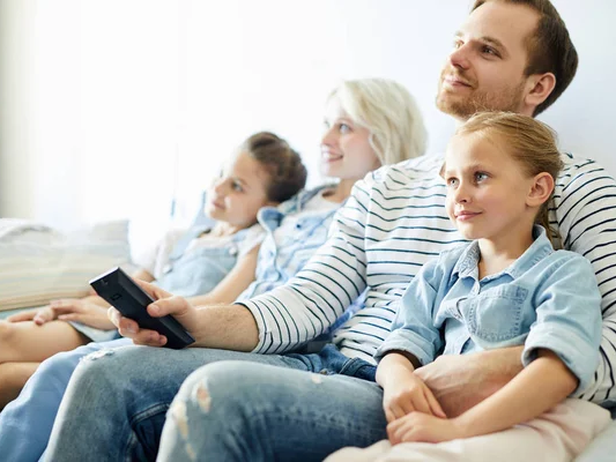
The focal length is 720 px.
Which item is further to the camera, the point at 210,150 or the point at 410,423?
the point at 210,150

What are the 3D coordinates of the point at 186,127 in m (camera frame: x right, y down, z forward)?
(-0.46, -0.39, 2.70)

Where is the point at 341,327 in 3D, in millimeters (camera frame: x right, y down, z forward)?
(64, 186, 1384)

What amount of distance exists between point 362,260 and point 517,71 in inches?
18.5

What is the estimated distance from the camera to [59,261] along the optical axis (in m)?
2.01

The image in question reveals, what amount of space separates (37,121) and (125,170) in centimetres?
42

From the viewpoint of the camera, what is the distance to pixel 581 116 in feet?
5.46

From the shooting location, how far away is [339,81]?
213 cm

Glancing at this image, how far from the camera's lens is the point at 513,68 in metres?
1.38

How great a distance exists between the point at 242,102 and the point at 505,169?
62.5 inches

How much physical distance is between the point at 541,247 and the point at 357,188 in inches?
19.6

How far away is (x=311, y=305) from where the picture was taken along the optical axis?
1.32 meters

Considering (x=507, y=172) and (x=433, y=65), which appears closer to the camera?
(x=507, y=172)

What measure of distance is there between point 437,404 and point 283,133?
1534 millimetres

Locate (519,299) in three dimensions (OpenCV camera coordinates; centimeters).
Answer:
(30, 10, 103)

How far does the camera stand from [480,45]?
1.40 m

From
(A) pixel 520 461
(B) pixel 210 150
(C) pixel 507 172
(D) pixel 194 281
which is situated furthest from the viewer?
(B) pixel 210 150

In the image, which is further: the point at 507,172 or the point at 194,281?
the point at 194,281

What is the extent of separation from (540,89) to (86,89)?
1985 mm

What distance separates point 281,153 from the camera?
6.93 ft

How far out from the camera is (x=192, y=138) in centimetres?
268

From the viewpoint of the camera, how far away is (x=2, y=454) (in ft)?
3.98

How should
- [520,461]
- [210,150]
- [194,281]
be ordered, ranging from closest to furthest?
[520,461]
[194,281]
[210,150]
